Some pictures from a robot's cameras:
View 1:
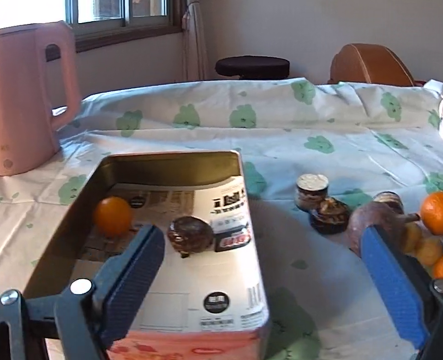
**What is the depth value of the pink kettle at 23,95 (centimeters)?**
32.4 centimetres

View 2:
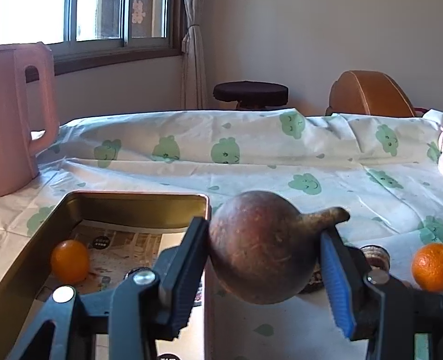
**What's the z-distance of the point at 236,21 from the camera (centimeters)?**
226.6 centimetres

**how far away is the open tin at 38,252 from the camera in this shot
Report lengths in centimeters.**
19.8 centimetres

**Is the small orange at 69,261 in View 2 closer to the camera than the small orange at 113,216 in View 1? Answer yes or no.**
yes

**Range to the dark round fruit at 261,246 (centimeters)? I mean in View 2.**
9.6 centimetres

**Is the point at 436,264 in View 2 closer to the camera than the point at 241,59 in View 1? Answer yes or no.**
yes

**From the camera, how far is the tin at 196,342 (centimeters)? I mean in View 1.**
12.3 centimetres

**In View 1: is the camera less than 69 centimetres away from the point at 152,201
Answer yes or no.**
yes

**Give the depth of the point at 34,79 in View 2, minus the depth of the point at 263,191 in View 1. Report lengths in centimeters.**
69.8 centimetres

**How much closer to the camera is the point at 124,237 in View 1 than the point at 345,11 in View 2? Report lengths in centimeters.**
169.8 centimetres

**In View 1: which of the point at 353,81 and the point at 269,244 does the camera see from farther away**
the point at 353,81

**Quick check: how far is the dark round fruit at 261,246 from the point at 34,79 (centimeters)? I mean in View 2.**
132.4 centimetres

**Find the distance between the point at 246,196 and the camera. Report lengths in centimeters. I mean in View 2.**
11.2 centimetres

